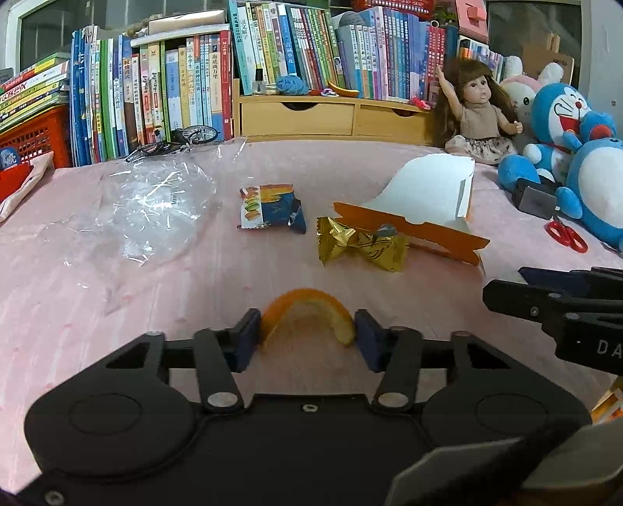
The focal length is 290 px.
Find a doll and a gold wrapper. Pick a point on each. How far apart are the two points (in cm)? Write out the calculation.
Doll: at (472, 115), depth ≈ 51.2 cm
Gold wrapper: at (386, 252), depth ≈ 20.6 cm
Difference across the image ≈ 41.4 cm
Depth difference = 51.2 - 20.6 = 30.6 cm
Distance = √(difference across the image² + depth difference²) = √(41.4² + 30.6²) = 51.5 cm
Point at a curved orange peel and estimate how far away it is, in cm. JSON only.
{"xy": [329, 308], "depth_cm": 14.7}
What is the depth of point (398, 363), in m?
0.076
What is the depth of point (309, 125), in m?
0.568
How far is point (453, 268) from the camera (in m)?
0.221
